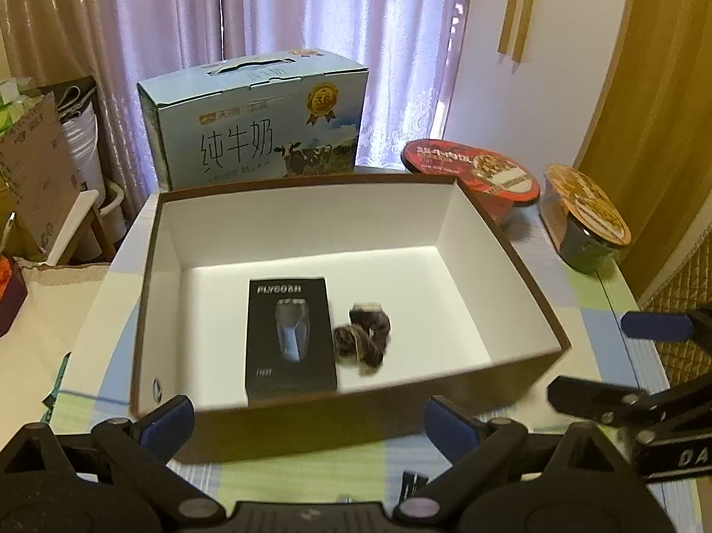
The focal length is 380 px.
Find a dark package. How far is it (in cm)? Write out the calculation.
Location: (290, 343)
Edge pixels: (246, 340), (331, 333)
Size in the image = √((331 - 246)² + (340 - 333)²) = 85 px
True size ≈ 7.7 cm
Depth = focal length × true size / size in the image = 380 × 7.7 / 85 = 34.4 cm
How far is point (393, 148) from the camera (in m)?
1.357
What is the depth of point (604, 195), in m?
0.471
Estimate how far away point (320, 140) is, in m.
0.461
